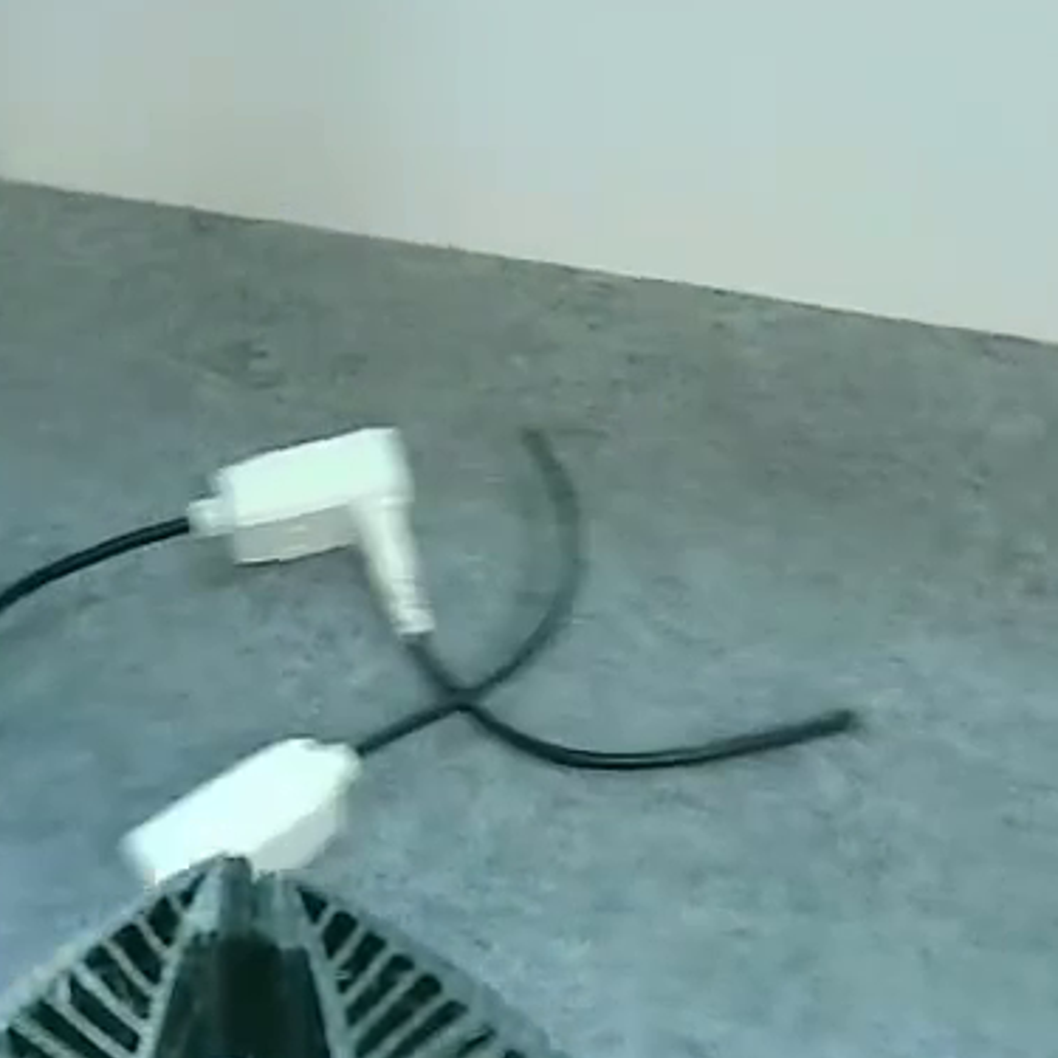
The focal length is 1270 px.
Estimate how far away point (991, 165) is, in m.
0.35
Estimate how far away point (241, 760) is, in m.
0.33
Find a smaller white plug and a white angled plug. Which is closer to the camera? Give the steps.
Smaller white plug: at (244, 805), depth ≈ 29.9 cm
White angled plug: at (303, 503), depth ≈ 35.0 cm
Comparison: 29.9 < 35.0
Closer: smaller white plug
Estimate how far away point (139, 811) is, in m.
0.33
